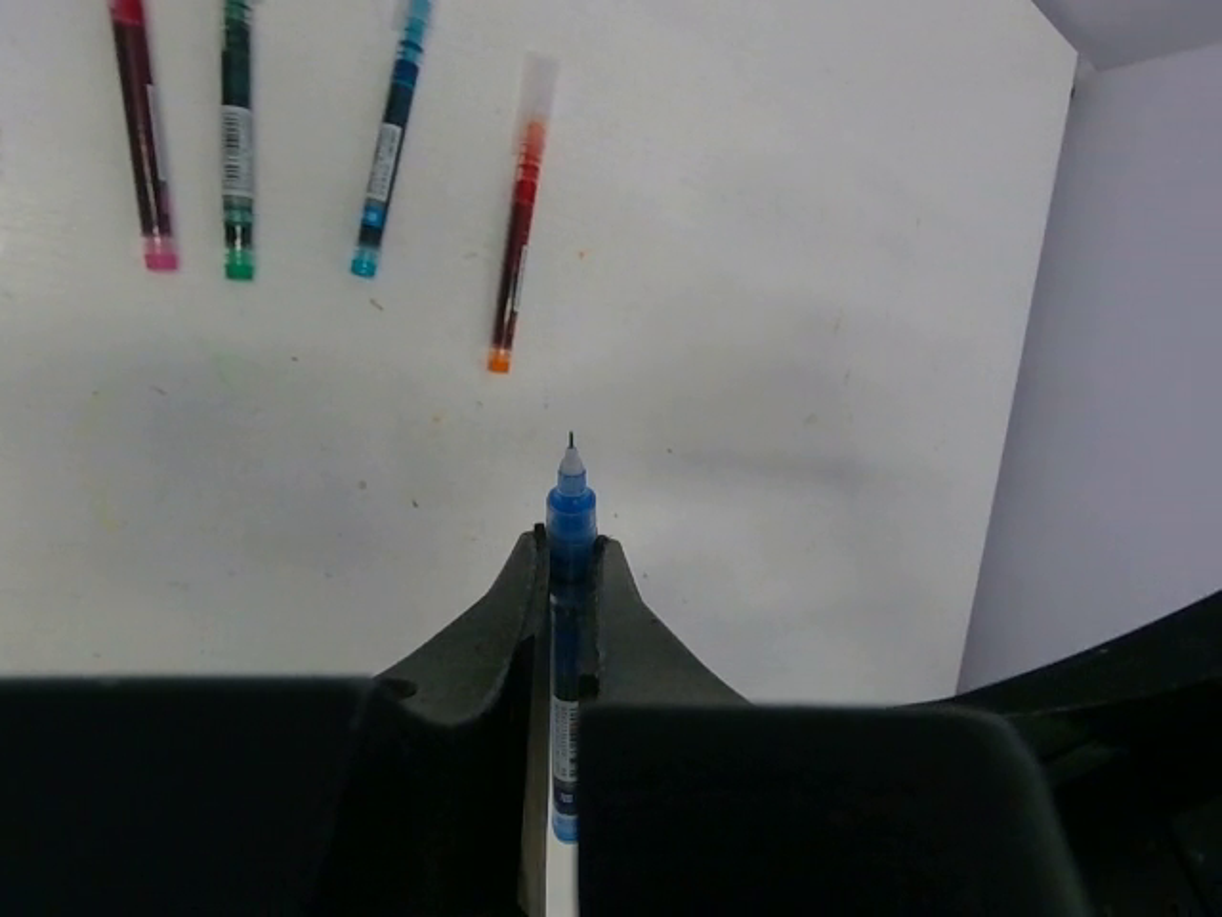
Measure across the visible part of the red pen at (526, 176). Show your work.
Physical size ≈ 14.2 cm
Edge pixels: (502, 373), (542, 59)
Apparent size = √((542 − 502)² + (373 − 59)²) = 317 px
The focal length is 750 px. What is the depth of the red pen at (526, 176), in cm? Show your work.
Depth = focal length × physical size / apparent size = 750 × 14.2 / 317 = 33.6 cm
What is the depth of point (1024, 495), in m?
0.732
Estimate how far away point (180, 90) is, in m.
0.252
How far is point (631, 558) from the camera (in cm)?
42.0
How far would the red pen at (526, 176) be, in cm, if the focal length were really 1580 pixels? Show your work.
Depth = focal length × physical size / apparent size = 1580 × 14.2 / 317 = 70.8 cm
